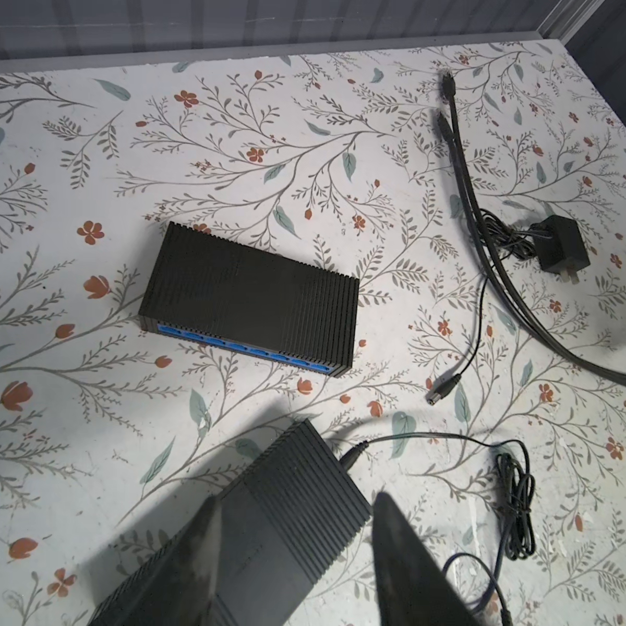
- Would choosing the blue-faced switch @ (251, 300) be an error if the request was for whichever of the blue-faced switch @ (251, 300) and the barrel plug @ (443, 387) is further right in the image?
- Yes
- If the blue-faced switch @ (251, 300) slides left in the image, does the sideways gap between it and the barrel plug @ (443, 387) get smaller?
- No
